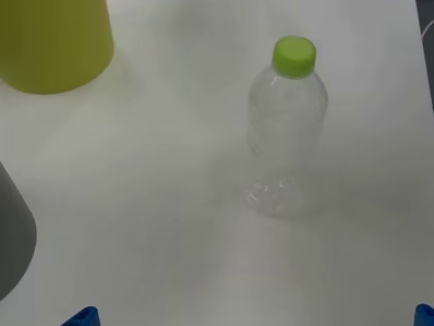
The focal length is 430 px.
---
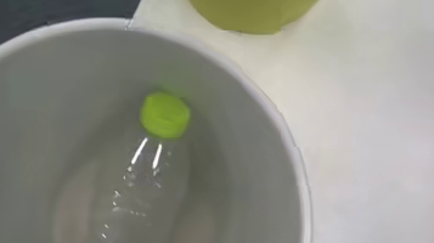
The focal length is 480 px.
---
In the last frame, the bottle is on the left.
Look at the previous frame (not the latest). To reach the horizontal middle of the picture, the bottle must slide left.
